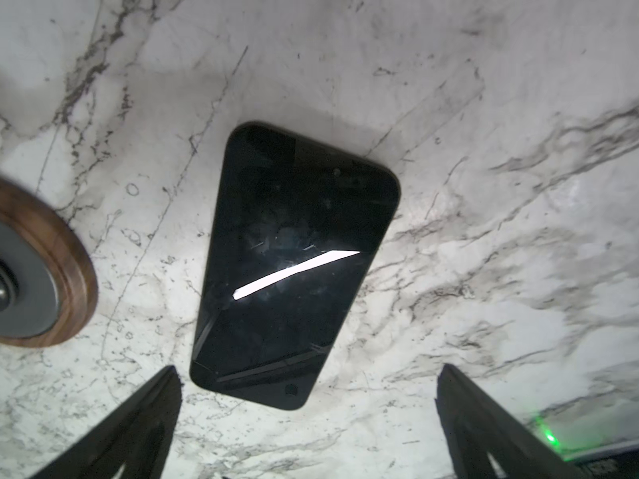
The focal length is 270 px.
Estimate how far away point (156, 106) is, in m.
0.11
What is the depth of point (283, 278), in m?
0.13
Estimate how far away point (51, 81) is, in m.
0.11
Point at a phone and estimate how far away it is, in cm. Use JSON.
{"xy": [306, 202], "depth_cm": 11.7}
